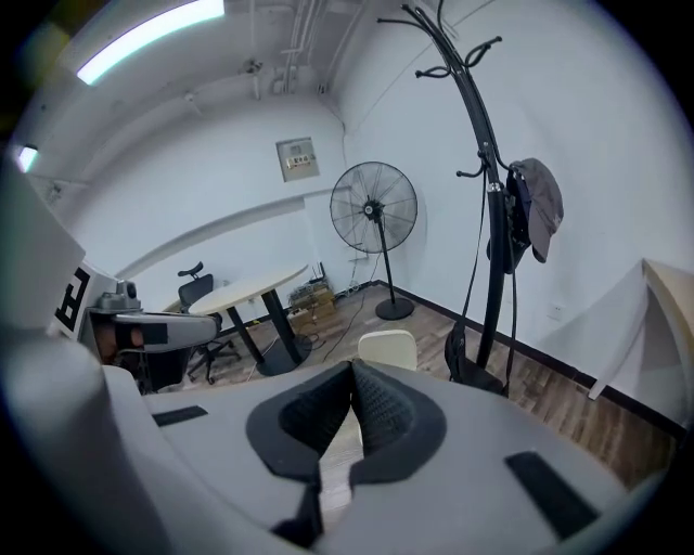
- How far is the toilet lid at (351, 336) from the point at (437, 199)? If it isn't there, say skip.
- skip
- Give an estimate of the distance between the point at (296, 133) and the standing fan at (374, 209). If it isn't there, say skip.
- Around 1.84 m, point to point.
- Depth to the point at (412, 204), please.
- Close to 1.34 m.
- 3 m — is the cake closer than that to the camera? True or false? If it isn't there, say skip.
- skip
